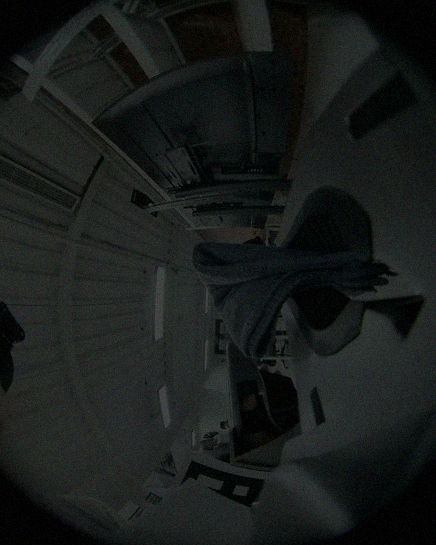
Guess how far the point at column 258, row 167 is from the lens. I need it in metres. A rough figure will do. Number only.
0.5

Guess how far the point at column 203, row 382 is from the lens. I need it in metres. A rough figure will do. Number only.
3.6

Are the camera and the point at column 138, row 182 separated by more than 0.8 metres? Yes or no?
Yes

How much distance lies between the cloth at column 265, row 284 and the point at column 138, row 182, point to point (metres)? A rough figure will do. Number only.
2.5

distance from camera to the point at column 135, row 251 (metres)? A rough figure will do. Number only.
1.9

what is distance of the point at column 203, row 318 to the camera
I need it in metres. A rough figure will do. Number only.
4.3

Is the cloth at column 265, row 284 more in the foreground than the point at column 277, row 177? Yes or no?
Yes

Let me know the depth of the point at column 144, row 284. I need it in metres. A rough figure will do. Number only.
2.1

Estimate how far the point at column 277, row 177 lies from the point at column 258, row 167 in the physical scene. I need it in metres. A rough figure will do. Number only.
0.1

